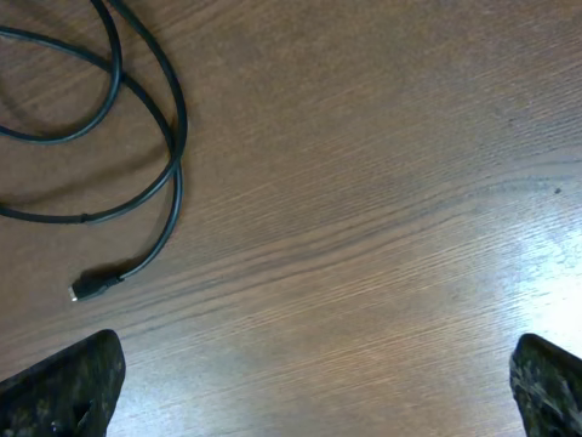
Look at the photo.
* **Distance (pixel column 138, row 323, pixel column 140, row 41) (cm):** 20.2
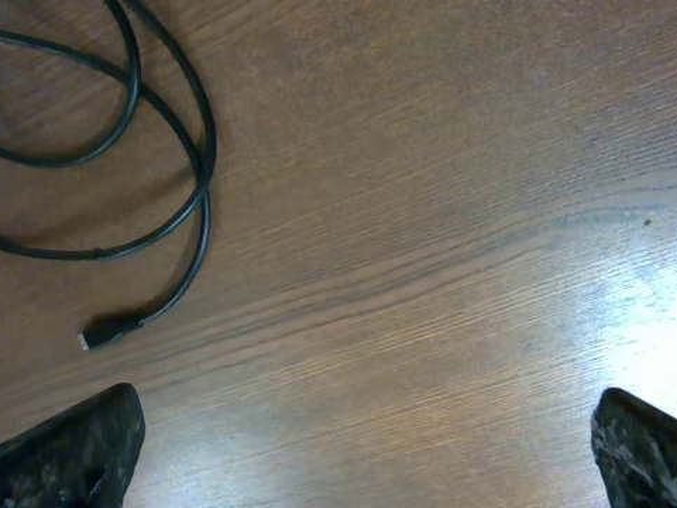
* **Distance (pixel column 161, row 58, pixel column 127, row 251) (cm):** 11.3
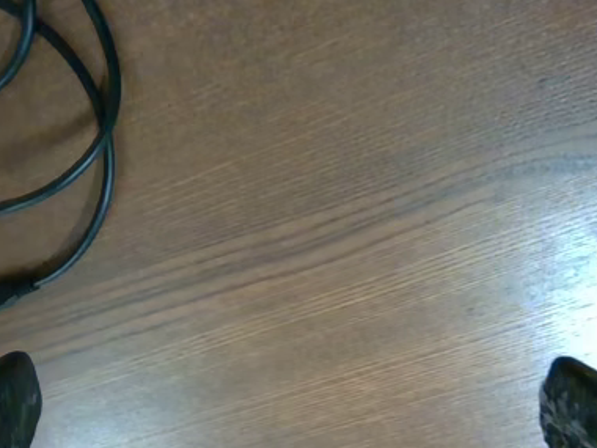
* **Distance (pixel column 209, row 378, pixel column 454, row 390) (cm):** 14.2
